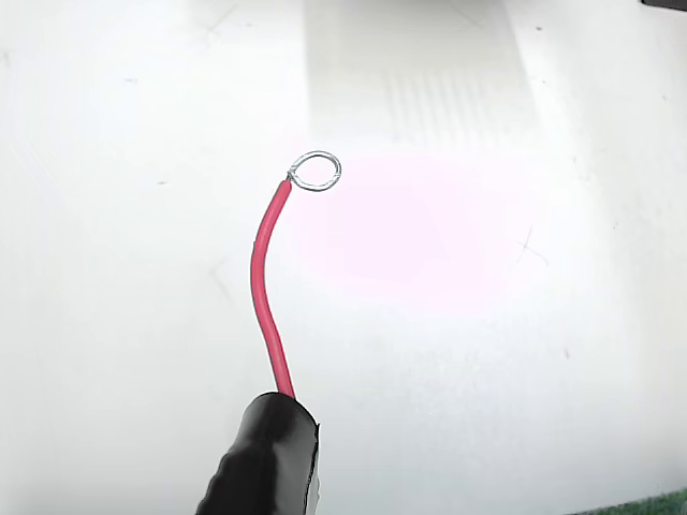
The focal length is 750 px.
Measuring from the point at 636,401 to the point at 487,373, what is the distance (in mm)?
55

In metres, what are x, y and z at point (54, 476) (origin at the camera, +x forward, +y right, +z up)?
(0.221, -0.105, -0.074)

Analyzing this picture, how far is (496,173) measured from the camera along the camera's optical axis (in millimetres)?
273

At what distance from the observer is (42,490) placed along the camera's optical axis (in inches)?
8.59

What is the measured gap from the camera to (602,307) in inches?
9.91

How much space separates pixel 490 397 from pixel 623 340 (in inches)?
2.12

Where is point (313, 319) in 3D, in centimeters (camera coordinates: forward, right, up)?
(24.8, -1.6, -2.0)

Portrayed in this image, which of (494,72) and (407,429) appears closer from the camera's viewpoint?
(407,429)

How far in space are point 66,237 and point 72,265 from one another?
1.2cm

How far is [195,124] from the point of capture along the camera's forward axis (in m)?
0.28

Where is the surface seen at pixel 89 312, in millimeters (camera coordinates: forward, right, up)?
(246, -97, -19)

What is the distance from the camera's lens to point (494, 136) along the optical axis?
0.28 m

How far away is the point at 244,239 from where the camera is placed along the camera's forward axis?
0.26 metres

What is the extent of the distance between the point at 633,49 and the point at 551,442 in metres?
0.18

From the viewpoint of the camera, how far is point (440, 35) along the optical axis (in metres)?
0.30

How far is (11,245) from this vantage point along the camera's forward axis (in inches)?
10.06

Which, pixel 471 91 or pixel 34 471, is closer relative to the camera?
pixel 34 471

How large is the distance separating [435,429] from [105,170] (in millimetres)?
156

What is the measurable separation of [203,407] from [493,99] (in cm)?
16.2

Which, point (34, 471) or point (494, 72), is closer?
point (34, 471)

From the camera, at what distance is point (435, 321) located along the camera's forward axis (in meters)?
0.25
